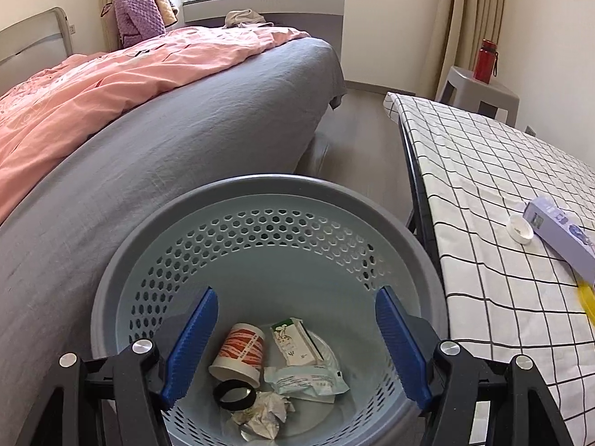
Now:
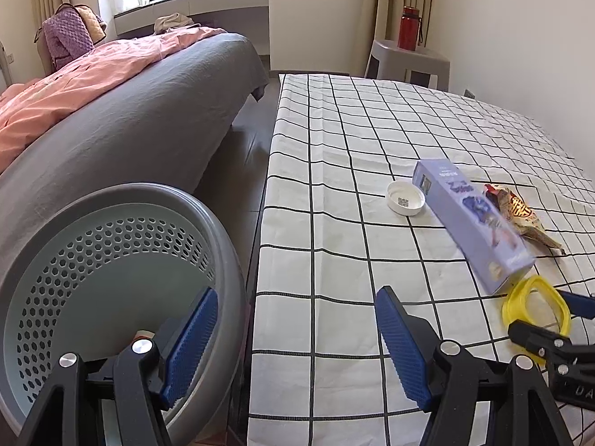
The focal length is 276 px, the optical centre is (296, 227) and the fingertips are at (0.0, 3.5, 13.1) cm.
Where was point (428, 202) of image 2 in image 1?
[539, 234]
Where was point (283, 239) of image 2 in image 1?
[456, 251]
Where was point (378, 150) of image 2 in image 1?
[492, 183]
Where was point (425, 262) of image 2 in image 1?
[536, 281]
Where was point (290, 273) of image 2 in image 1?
[467, 279]
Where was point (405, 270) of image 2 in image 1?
[526, 286]
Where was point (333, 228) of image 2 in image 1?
[483, 247]
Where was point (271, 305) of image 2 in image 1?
[462, 304]
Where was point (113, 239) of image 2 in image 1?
[251, 228]
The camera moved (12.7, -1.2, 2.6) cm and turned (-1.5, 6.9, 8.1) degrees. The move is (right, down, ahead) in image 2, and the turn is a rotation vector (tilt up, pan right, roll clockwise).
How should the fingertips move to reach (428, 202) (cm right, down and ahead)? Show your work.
Same point in image 1: (539, 234)
Lens distortion: too large to triangulate
Depth ≈ 25.6 cm
Right of the camera ≈ 13.4 cm
Down from the camera ≈ -2.5 cm
From the fingertips = (right, down, depth) - fingertips = (13.4, -2.5, 25.6) - (0.0, 3.5, 13.1) = (13.4, -6.0, 12.5) cm
Between the fingers? no
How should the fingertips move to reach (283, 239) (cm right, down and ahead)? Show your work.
Same point in image 1: (456, 251)
Lens distortion: too large to triangulate
Depth ≈ 20.5 cm
Right of the camera = (x - centre x) * depth / focal length = (283 - 296) * 20.5 / 276 = -1.0 cm
Down from the camera = (y - centre y) * depth / focal length = (239 - 227) * 20.5 / 276 = 0.9 cm
From the fingertips = (right, down, depth) - fingertips = (-1.0, 0.9, 20.5) - (0.0, 3.5, 13.1) = (-1.0, -2.6, 7.4) cm
Between the fingers? no
